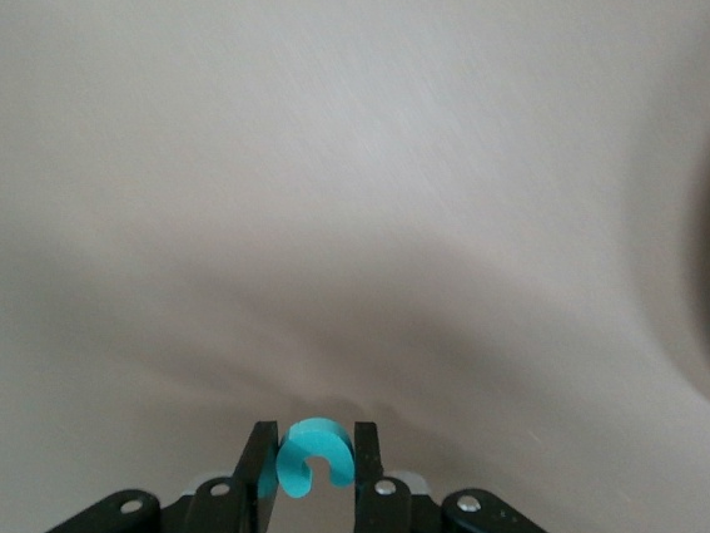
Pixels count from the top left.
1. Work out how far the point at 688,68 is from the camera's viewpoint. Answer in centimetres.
17.8
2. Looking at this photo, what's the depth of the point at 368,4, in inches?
7.2
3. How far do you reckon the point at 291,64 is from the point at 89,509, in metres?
0.159
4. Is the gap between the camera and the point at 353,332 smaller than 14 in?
Yes
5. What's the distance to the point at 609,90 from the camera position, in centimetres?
18.1
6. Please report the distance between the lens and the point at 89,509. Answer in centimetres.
10.7
